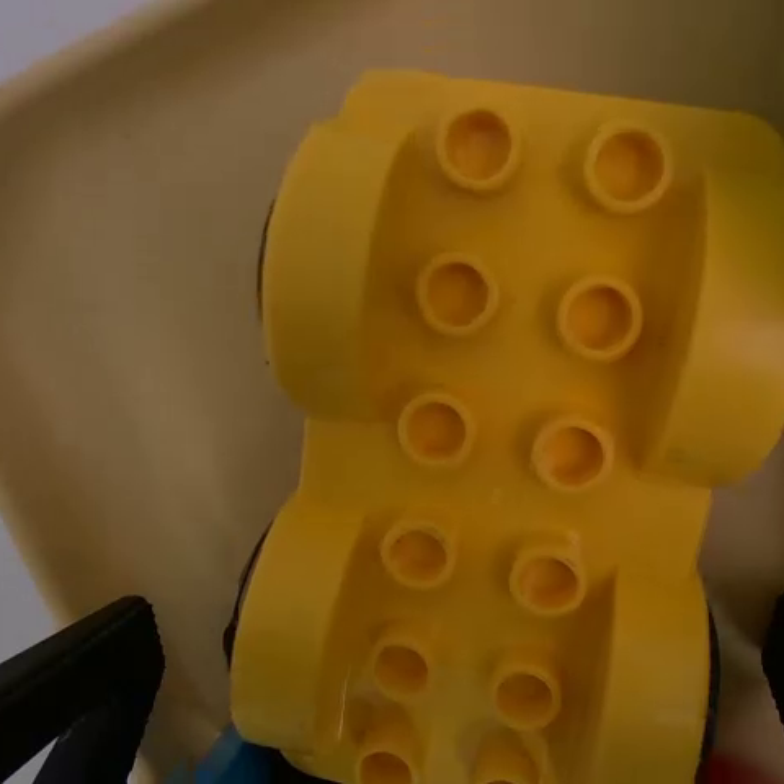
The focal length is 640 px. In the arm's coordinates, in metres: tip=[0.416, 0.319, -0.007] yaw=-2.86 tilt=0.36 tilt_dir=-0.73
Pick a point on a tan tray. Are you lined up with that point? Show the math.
Tan tray: pixel (121, 312)
Where the gripper would land: (464, 629)
Error right in the image ≈ -0.057 m
Error up in the image ≈ 0.047 m
Image right, in the arm's axes = (cos(yaw), sin(yaw)) = (cos(-2.86), sin(-2.86)) = (-0.961, -0.278)
Image up, in the arm's axes = (-sin(yaw), cos(yaw)) = (0.278, -0.961)
Move = error right · image right + error up · image up = -0.057 · (-0.961, -0.278) + 0.047 · (0.278, -0.961) = (0.068, -0.029) m
Target = tip + move = (0.416, 0.319) + (0.068, -0.029) = (0.484, 0.290) m
Length of the move = √(0.068² + (-0.029)²) = 0.074 m
Lined up (within 0.02 m)? 0.074 ≥ 0.02, so no
